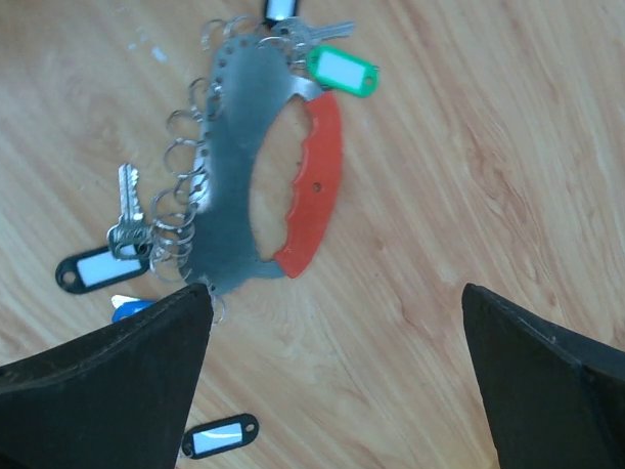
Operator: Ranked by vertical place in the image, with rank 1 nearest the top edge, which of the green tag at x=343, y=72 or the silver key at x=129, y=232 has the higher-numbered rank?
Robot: the silver key
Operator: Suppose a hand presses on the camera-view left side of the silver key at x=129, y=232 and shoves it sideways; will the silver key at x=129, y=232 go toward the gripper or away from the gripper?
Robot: toward the gripper
